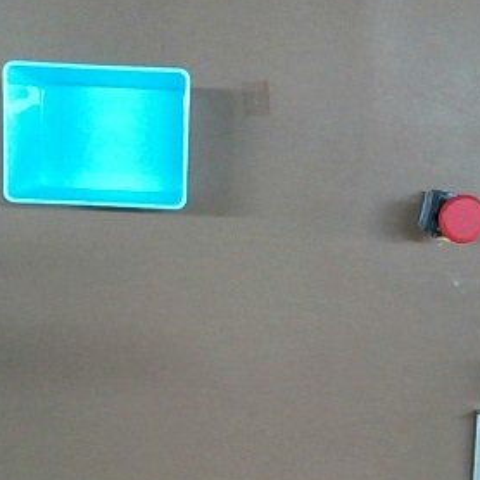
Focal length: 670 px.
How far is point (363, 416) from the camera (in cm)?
62.7
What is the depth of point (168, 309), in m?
0.609
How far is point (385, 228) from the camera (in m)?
0.600
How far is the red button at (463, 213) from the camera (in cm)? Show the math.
True size ≈ 3.6 cm
Endpoints: (463, 195), (463, 242)
Size in the image = 242 − 195 = 47 px
Depth = focal length × true size ÷ size in the image = 670 × 3.6 ÷ 47 = 51.3 cm
